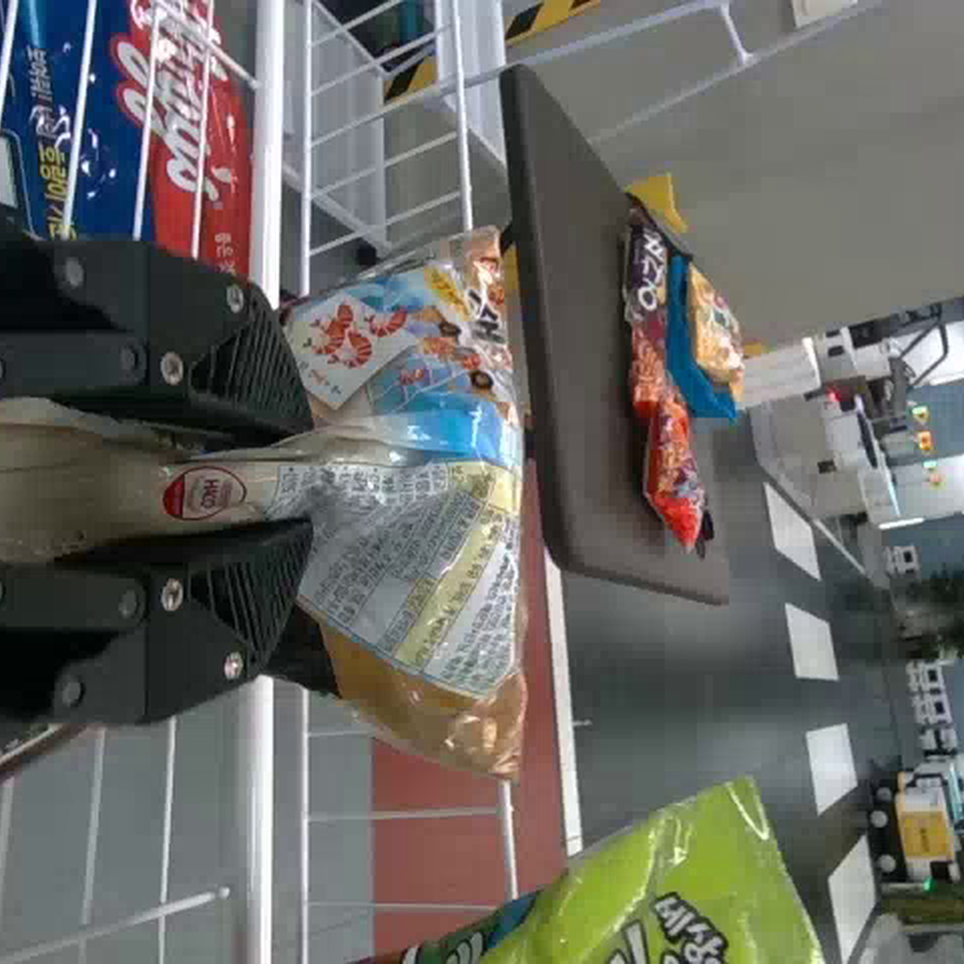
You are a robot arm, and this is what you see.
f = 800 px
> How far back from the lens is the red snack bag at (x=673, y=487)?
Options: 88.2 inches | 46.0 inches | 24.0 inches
46.0 inches
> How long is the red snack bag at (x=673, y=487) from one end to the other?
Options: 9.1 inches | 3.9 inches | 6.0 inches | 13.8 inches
9.1 inches
